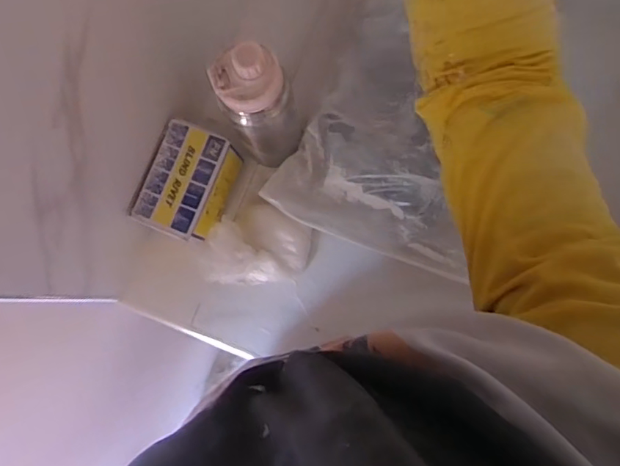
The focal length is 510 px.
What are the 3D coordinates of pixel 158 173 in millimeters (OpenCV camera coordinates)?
(-191, -75, 639)

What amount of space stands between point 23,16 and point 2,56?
3.7cm

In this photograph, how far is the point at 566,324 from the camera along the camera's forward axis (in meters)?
0.23

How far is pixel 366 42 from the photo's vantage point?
69.7 centimetres

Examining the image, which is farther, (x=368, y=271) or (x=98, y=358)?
(x=98, y=358)

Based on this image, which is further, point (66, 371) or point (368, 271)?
point (66, 371)

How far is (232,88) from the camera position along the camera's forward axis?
49.7cm

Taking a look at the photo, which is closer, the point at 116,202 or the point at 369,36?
the point at 116,202

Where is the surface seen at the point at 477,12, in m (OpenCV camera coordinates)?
(0.105, -0.138, 0.322)

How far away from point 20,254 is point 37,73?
0.17 metres

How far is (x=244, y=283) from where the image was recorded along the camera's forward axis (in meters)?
0.69

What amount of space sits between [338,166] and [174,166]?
0.21m

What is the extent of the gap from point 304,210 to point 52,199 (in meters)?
0.28

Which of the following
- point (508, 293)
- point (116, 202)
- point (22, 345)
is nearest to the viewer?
point (508, 293)

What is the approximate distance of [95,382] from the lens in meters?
0.87

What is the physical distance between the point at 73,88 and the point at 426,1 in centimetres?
31.3

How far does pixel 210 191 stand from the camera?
0.63m

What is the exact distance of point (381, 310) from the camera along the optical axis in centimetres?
66.1

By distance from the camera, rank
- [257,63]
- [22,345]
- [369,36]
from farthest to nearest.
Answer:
[22,345] → [369,36] → [257,63]

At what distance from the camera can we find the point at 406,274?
0.64 m

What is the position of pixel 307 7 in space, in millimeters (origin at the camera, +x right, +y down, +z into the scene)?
(-4, -326, 741)

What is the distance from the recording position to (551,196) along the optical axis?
0.28 metres

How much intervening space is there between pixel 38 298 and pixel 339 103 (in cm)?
42.6
